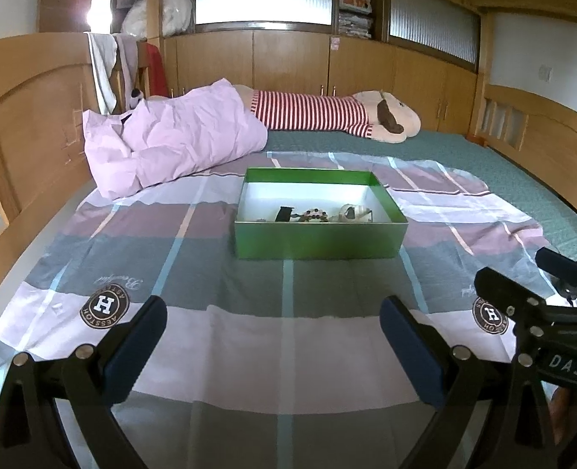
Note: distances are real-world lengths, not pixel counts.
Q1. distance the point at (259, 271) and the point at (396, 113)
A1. 99.9 centimetres

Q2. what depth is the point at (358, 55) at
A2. 108.8 centimetres

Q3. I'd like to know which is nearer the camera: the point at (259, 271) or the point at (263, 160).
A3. the point at (259, 271)

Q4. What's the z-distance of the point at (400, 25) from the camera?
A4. 101.0 centimetres

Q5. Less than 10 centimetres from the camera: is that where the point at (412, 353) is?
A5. yes

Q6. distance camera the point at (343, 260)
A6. 42.4 centimetres

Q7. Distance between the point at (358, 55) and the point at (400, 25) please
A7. 37.0 centimetres

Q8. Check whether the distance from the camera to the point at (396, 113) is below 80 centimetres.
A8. no

